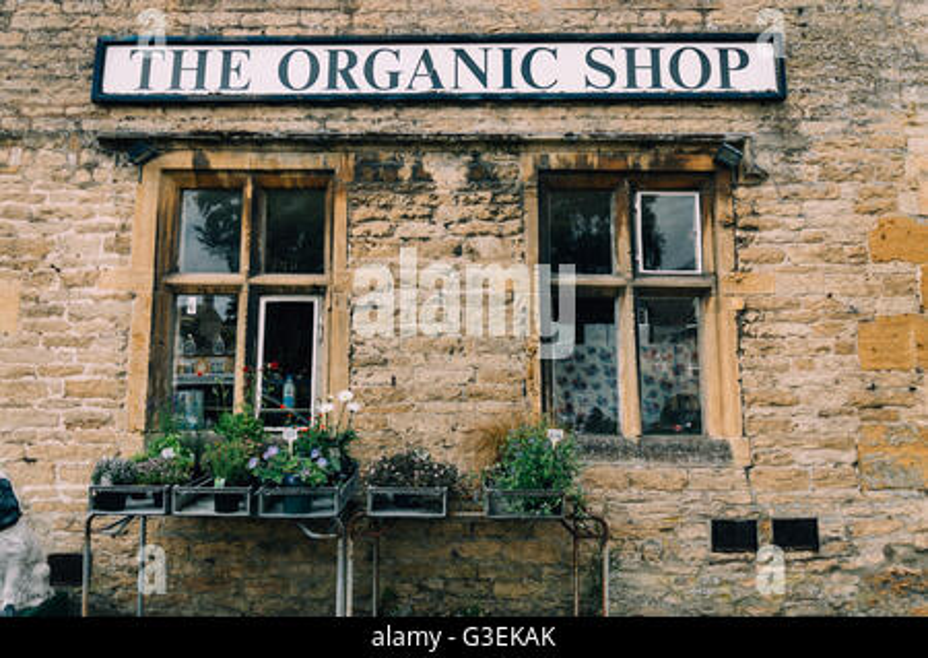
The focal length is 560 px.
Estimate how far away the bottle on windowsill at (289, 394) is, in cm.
419.1
